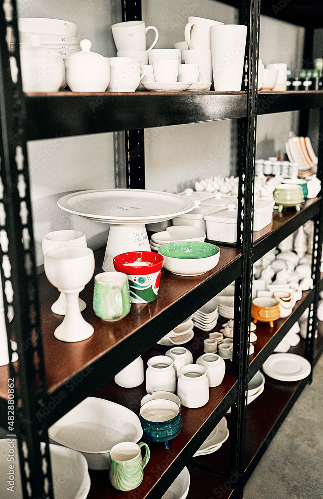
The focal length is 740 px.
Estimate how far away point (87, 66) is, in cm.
130.1
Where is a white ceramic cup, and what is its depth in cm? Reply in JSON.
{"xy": [228, 56], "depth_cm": 165.3}
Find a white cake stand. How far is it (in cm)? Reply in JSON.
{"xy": [125, 214], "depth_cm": 161.8}
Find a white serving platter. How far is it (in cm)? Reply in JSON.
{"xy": [96, 429], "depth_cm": 168.0}
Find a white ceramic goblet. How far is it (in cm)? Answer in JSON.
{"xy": [71, 284], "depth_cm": 133.0}
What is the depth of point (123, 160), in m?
1.94
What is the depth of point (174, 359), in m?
1.87
